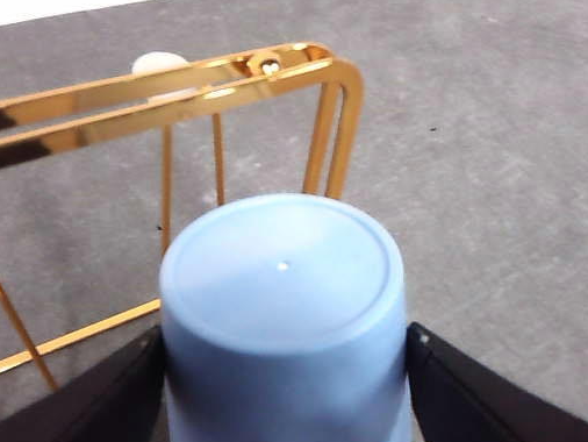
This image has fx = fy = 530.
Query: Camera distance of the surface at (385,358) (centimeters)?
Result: 10.9 centimeters
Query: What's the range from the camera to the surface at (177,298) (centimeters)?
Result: 10.8 centimeters
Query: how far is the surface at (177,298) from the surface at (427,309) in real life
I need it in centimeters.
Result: 22.4 centimeters
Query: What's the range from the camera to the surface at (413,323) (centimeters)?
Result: 13.6 centimeters
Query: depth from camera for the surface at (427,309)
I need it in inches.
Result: 12.0 inches
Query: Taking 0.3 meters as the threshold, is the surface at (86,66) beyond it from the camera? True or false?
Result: True
